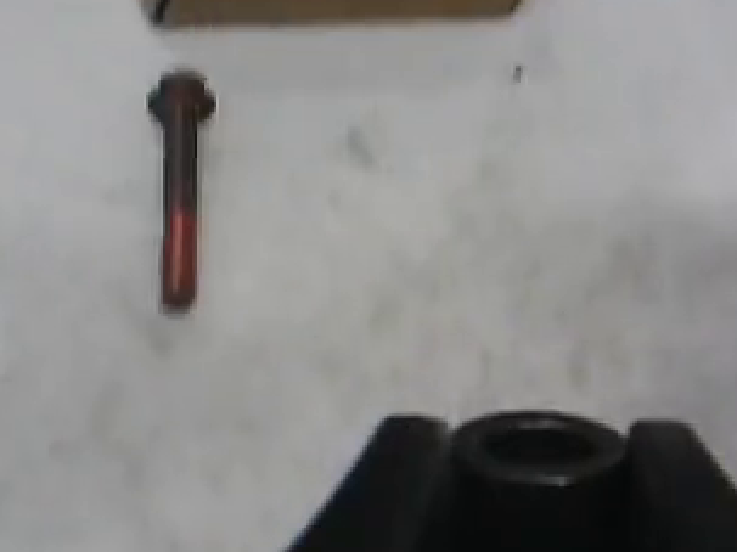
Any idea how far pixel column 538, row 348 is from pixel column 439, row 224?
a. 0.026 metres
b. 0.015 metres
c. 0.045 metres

c. 0.045 metres

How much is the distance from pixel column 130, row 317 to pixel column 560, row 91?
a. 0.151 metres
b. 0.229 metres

a. 0.151 metres

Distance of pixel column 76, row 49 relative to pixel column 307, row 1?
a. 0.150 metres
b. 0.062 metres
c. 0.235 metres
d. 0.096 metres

b. 0.062 metres

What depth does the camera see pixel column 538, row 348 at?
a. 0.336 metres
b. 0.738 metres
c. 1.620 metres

a. 0.336 metres

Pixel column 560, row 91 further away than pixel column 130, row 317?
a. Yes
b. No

a. Yes

